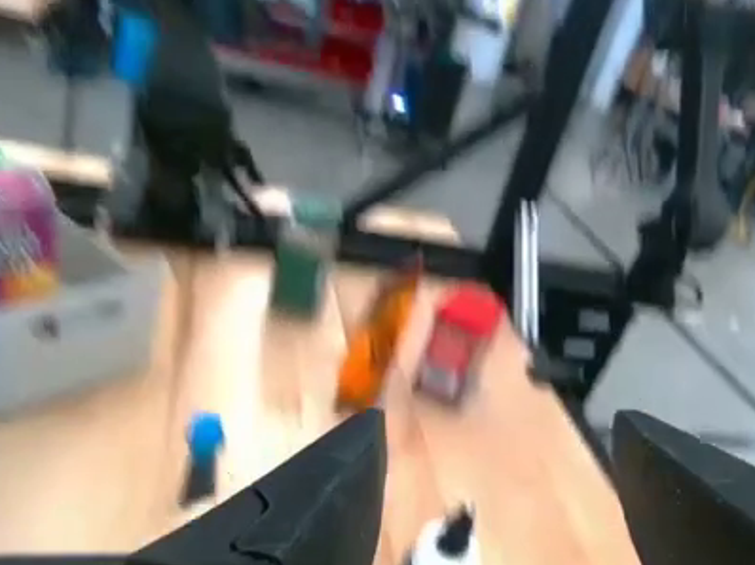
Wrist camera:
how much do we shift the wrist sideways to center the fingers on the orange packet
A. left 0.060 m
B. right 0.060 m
A
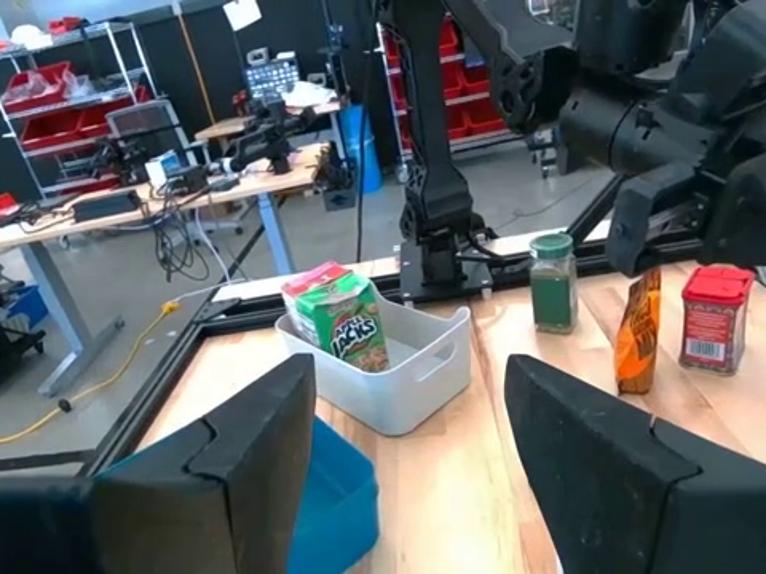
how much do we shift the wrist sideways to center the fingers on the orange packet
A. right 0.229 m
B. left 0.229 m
A
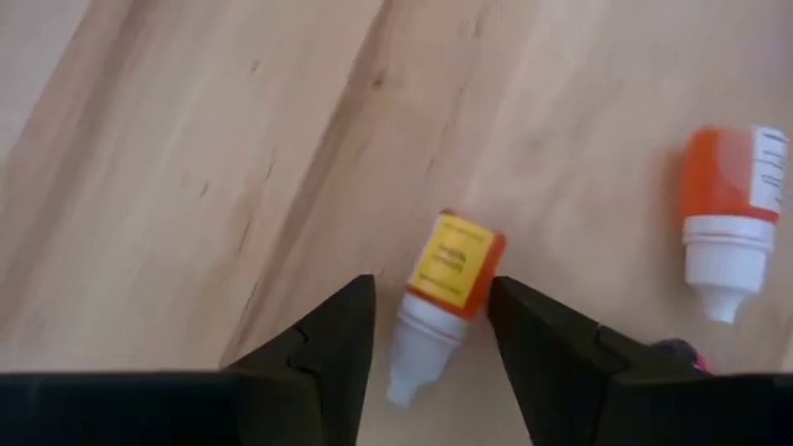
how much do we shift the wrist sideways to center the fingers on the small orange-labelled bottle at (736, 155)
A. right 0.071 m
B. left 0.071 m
A
